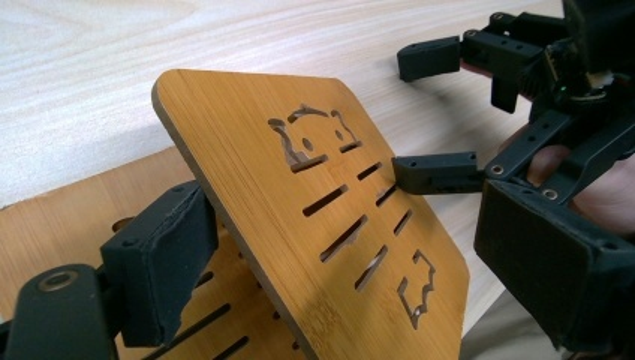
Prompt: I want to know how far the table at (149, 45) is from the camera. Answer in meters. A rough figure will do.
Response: 0.17 metres

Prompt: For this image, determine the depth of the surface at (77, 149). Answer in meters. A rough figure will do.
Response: 0.14 metres

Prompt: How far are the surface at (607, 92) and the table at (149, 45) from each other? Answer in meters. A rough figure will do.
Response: 0.22 metres

